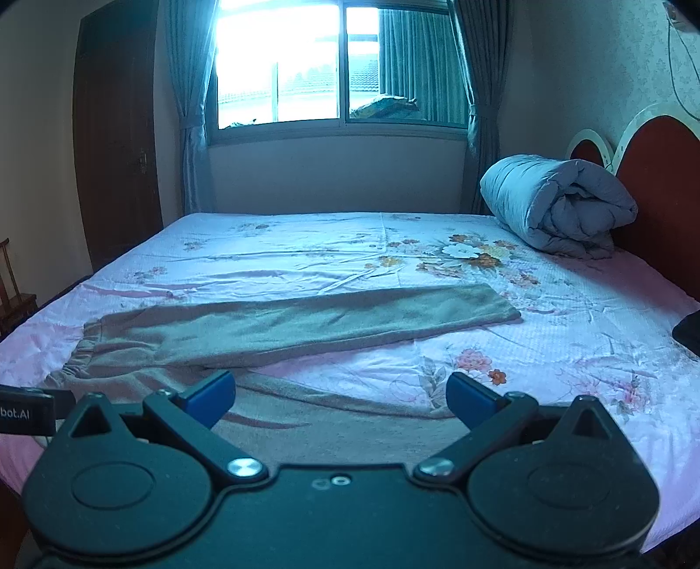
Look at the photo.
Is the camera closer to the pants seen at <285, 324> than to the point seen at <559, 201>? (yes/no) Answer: yes
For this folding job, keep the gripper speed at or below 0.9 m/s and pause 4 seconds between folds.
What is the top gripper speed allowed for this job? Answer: The gripper may move at up to 0.9 m/s.
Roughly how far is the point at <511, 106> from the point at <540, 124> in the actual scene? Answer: 0.7 ft
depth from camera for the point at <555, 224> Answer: 2.9 ft
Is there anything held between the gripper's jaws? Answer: No, the jaws are open and empty
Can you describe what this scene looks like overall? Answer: A pair of greyish pants is laid out on a bed with a pale floral sheet, and a rolled-up blue-grey quilt sits near the red and white headboard. Behind the bed is a bright window with curtains, and a dark door is on the left. The jaws of a dark gripper with blue tips are in the foreground.
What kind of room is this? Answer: A bedroom
